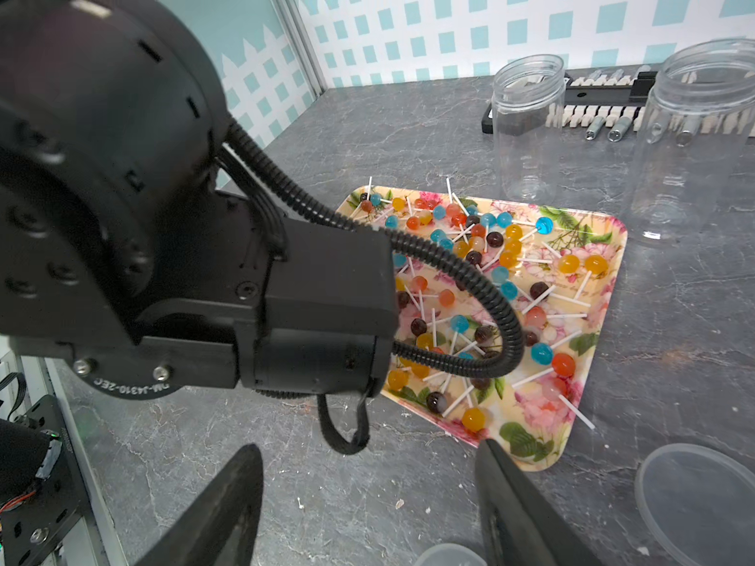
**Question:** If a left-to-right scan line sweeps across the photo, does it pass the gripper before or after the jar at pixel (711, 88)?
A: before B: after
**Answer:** A

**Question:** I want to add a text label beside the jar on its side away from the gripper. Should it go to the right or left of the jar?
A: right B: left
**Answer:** A

